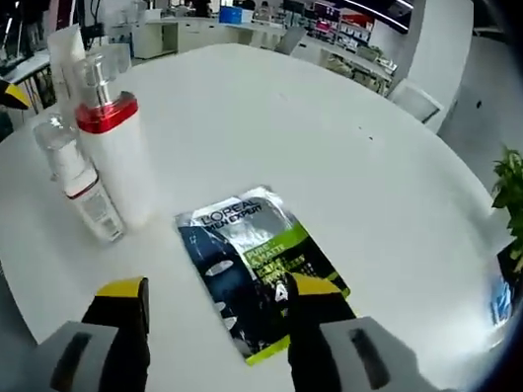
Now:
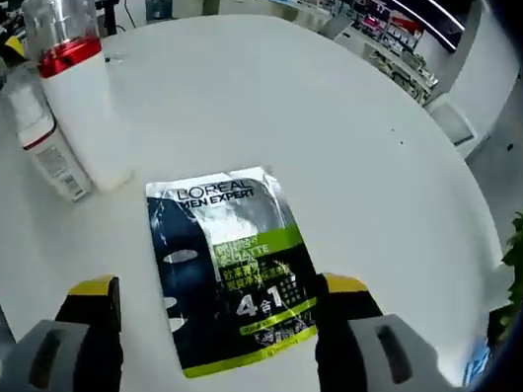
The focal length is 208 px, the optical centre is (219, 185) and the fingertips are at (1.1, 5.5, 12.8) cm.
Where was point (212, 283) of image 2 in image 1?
[250, 282]
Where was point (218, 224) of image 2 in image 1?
[242, 237]
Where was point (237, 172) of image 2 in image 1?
[244, 194]
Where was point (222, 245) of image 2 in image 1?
[249, 251]
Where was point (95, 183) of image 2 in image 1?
[127, 223]
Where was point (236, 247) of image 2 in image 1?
[260, 250]
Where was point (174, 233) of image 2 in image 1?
[208, 251]
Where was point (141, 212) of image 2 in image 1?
[176, 240]
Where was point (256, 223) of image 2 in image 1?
[269, 230]
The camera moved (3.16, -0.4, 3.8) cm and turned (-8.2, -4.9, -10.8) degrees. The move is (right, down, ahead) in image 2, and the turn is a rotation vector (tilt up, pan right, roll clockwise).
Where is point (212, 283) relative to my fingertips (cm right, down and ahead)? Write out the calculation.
Same point in image 1: (250, 282)
Lens distortion: small
With the camera's turn undone = (250, 282) rotated by (8.2, 4.9, 10.8) degrees = (251, 254)
Disparity in x = 251 - 212 = 39 px
Pixels from centre = 251 - 219 = 32 px
Depth = (focal length × move right - pixels from centre × move ahead) / disparity = (208 × 3.16 - 32 × 3.8) / 39 = (657.28 - 121.6) / 39 = 535.68 / 39 = 13.7 cm
Right of the camera ≈ -0.5 cm
Down from the camera ≈ 7.0 cm
Offset = (right, down, depth) - fingertips = (-0.5, 7.0, 13.7) - (1.1, 5.5, 12.8) = (-1.6, 1.5, 0.9) cm
Would the fingertips close on that exact spot? maybe
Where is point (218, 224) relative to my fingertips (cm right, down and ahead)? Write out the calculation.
Same point in image 1: (242, 237)
Lens distortion: small
With the camera's turn undone = (242, 237) rotated by (8.2, 4.9, 10.8) degrees = (252, 212)
Disparity in x = 252 - 218 = 34 px
Pixels from centre = 252 - 219 = 33 px
Depth = (focal length × move right - pixels from centre × move ahead) / disparity = (208 × 3.16 - 33 × 3.8) / 34 = (657.28 - 125.4) / 34 = 531.88 / 34 = 15.6 cm
Right of the camera = (x - centre x) × depth / focal length = (218 - 219) × 15.6 / 208 = -0.1 cm
Down from the camera = (y - centre y) × depth / focal length = (224 - 185) × 15.6 / 208 = 2.9 cm
Offset = (right, down, depth) - fingertips = (-0.1, 2.9, 15.6) - (1.1, 5.5, 12.8) = (-1.2, -2.6, 2.8) cm
Would the fingertips close on that exact spot? no
